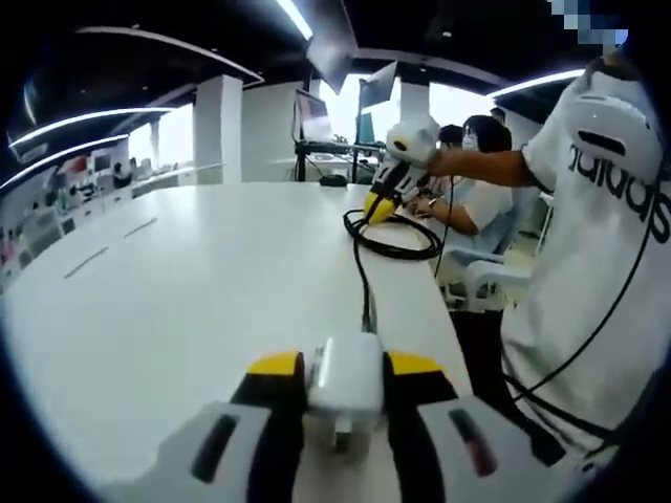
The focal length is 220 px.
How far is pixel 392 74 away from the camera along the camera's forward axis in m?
1.13

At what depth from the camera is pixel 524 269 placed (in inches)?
15.56

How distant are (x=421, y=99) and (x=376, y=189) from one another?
475.1cm

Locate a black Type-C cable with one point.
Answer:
[364, 281]

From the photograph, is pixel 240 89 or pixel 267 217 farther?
pixel 240 89

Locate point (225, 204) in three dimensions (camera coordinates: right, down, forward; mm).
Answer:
(-285, -114, 494)

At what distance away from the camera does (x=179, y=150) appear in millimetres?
3824

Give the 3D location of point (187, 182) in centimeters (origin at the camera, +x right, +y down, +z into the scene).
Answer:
(-210.1, -92.7, 240.8)

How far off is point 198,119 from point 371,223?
4762 millimetres

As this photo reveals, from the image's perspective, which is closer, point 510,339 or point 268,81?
point 510,339

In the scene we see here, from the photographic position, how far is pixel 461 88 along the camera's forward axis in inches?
126.17

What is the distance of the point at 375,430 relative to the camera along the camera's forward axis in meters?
0.09

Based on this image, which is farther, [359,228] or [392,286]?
[359,228]

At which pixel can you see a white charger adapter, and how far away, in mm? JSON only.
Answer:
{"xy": [344, 389], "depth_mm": 81}

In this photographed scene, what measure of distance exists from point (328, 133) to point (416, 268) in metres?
0.96

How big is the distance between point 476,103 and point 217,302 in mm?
5444

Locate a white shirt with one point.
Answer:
[599, 241]

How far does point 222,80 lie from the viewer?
2.79m

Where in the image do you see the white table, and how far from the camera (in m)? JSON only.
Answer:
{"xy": [178, 294], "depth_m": 0.180}

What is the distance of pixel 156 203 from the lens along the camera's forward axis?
1.835 ft

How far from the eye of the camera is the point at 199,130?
326.5 centimetres

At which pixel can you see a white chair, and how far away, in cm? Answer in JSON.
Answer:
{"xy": [488, 279], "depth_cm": 39.3}

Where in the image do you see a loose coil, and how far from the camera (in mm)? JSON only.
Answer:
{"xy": [399, 239], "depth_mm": 323}
